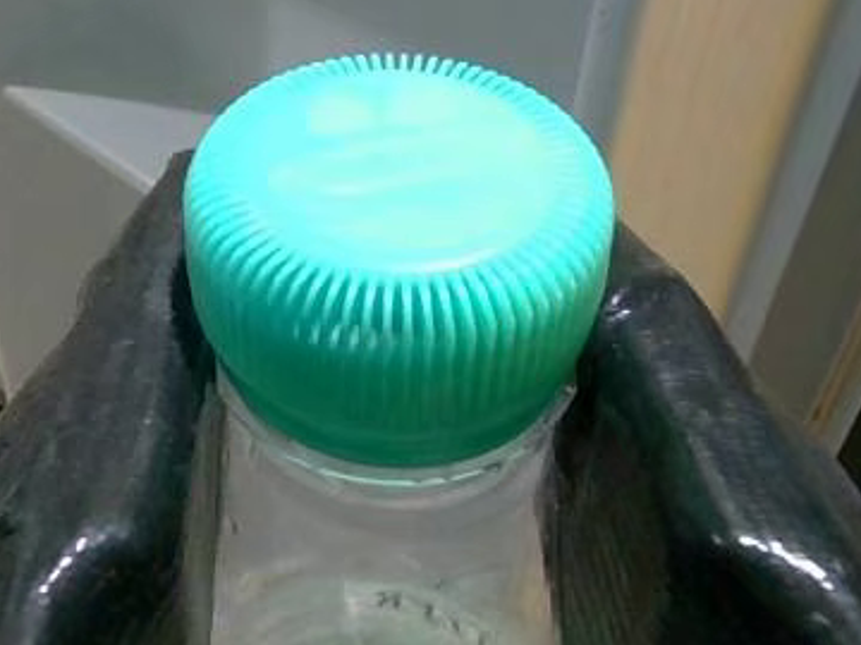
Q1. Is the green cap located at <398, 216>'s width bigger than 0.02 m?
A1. Yes

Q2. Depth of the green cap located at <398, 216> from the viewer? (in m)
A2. 0.067 m

